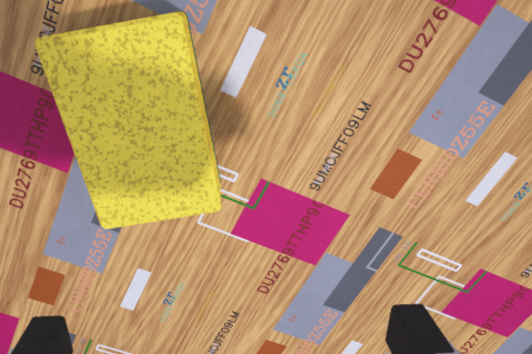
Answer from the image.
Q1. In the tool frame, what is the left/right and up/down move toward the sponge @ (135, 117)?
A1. Left by 4.3cm, then up by 3.7cm.

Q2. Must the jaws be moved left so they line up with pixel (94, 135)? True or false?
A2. True.

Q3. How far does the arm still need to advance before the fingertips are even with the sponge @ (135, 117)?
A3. 8.9cm.

